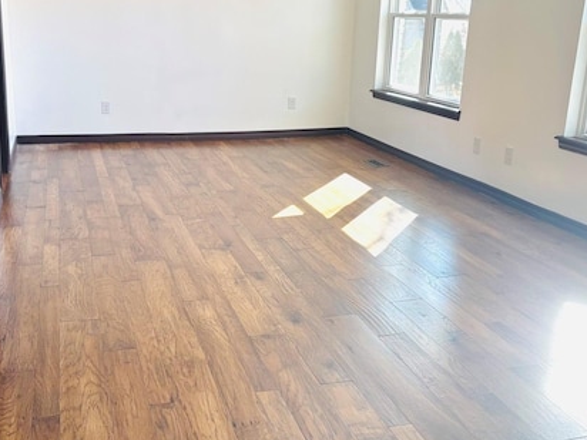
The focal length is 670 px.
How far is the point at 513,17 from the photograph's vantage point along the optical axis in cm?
464

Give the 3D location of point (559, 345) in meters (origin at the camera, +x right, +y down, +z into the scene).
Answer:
(1.07, 0.50, 2.76)

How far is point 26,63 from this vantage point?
6010 mm

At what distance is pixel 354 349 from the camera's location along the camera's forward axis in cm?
267

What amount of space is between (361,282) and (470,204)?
1784mm

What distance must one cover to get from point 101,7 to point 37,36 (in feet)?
2.10

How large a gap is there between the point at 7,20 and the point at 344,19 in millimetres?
3292

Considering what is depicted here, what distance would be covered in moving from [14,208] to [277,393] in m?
2.67

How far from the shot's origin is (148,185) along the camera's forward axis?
4.93m

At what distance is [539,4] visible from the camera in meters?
4.39

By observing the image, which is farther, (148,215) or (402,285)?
(148,215)

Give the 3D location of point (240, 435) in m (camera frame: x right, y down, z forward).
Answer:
(-0.17, 0.67, 2.10)

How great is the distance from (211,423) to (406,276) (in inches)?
61.7

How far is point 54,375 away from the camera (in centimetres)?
237

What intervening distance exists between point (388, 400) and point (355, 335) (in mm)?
484

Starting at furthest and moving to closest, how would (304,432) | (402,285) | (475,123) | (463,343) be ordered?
(475,123) > (402,285) > (463,343) > (304,432)

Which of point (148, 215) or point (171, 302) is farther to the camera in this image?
point (148, 215)

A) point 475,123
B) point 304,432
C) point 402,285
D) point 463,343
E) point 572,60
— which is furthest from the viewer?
point 475,123

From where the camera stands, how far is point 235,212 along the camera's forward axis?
438cm

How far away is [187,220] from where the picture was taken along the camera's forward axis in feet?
13.7

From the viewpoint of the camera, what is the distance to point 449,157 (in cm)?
547

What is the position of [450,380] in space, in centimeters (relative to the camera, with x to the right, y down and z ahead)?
(57, 58, 247)

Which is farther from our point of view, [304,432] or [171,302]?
[171,302]
